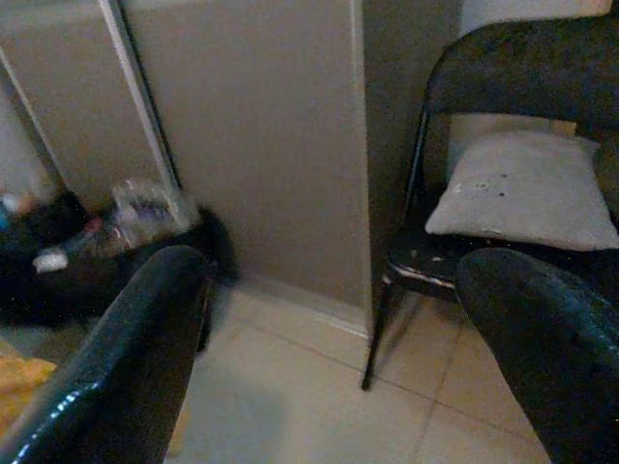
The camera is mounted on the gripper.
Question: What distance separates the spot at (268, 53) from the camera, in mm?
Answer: 777 mm.

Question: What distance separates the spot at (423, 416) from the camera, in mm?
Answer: 880 mm.

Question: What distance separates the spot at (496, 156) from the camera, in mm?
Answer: 792 mm.

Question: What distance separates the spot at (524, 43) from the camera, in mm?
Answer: 743 mm.

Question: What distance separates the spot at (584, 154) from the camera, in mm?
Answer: 778 mm.

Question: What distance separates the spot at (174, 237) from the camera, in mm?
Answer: 1021 mm.

